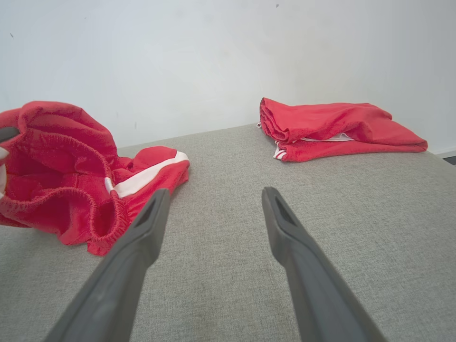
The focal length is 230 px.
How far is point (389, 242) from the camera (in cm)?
19.4
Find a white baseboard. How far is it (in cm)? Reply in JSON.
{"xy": [446, 152], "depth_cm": 72.5}
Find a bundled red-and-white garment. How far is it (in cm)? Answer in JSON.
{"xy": [51, 182], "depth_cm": 23.7}
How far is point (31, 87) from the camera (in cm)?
51.2
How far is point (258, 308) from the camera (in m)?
0.166
